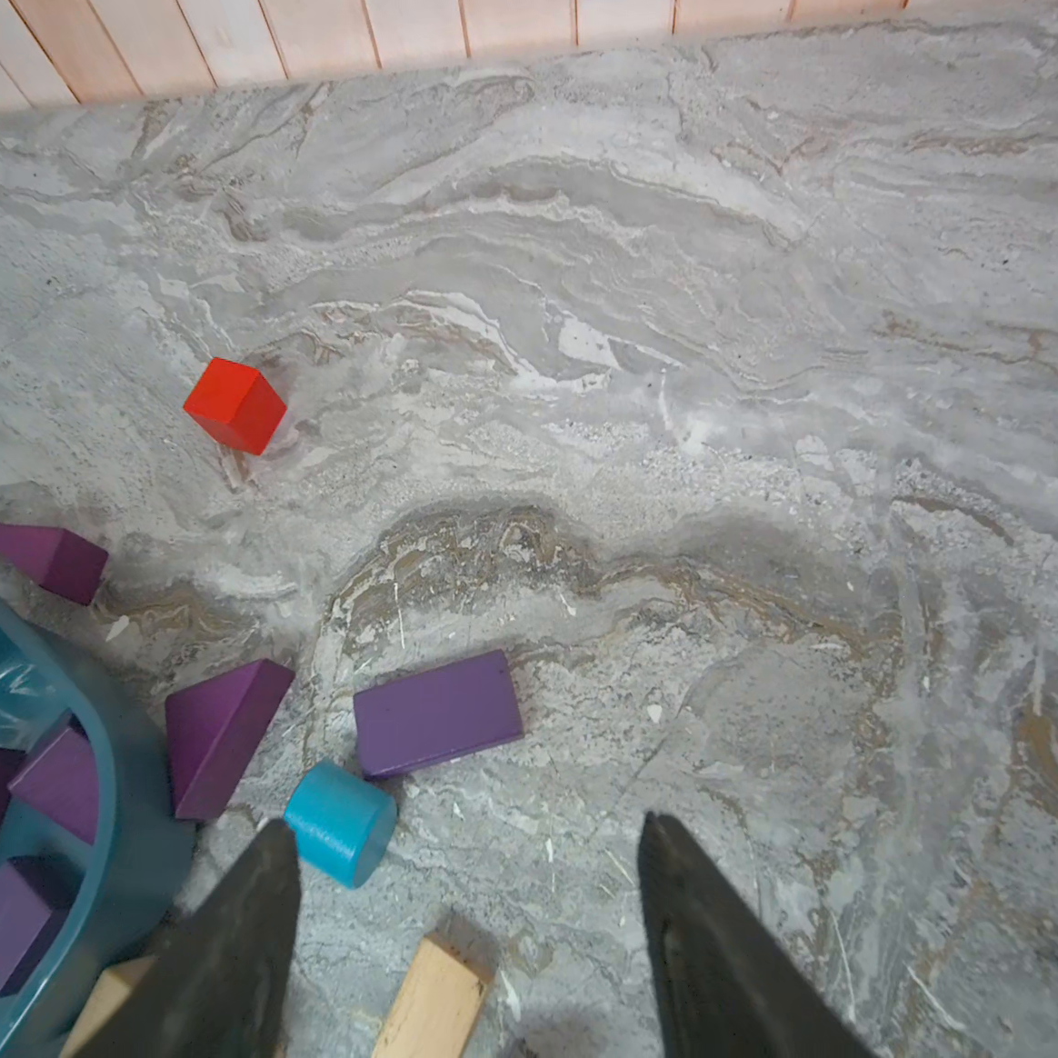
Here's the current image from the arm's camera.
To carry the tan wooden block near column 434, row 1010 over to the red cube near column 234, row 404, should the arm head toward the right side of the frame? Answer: No.
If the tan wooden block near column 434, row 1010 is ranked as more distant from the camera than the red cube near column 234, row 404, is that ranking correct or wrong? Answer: Wrong.
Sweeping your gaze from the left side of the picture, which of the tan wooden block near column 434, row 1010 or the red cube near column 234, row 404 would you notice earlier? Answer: The red cube.
